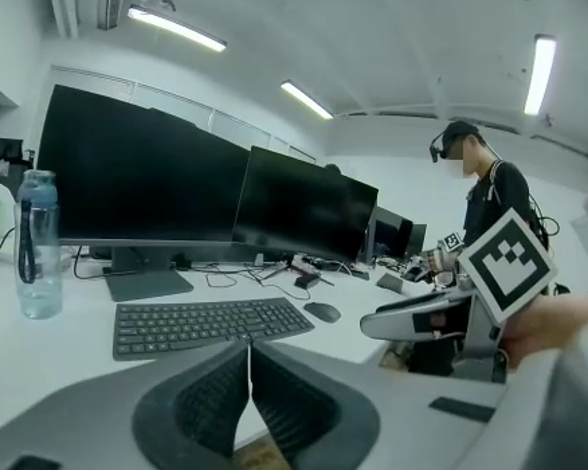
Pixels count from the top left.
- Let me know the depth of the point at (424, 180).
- Roughly 3315 mm.
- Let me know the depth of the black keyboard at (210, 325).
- Roughly 342 mm.
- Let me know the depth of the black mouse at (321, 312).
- Roughly 553 mm.
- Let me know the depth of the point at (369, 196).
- Roughly 932 mm.
